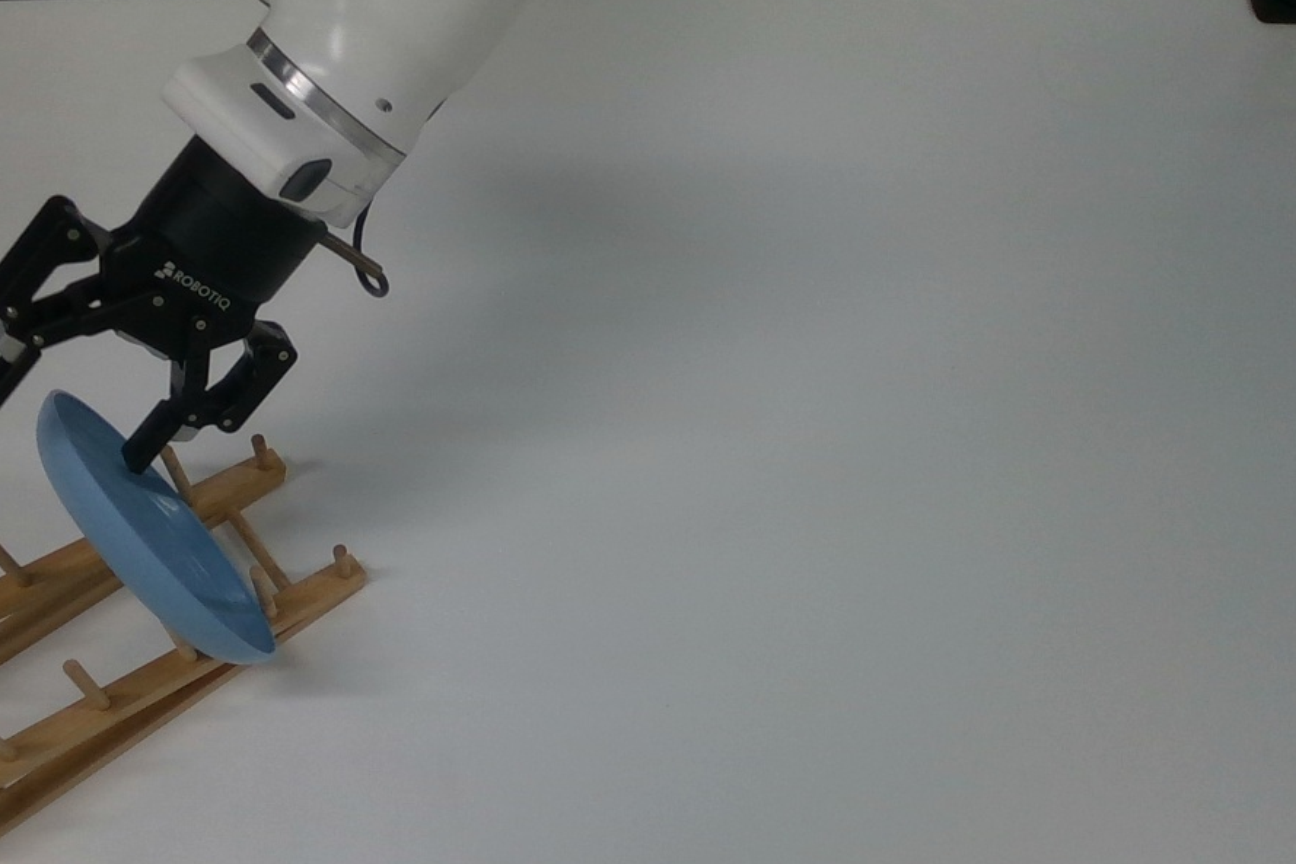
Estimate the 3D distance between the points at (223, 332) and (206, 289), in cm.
2.7
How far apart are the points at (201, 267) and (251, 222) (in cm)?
3.1
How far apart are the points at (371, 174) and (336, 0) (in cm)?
7.6
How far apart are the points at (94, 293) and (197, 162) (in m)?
0.091
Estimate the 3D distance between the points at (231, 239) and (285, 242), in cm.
2.5
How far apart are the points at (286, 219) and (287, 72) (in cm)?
6.5
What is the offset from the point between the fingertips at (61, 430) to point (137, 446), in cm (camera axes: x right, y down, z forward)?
3.2, 0.8, 2.2
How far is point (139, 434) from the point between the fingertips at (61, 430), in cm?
4.1
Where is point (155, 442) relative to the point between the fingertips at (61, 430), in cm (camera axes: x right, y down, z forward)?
4.3, 0.6, 1.4
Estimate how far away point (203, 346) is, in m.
0.639
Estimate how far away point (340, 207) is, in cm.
59.9
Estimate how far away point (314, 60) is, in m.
0.565
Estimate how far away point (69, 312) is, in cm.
60.7
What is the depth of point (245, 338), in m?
0.661
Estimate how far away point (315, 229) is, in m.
0.627
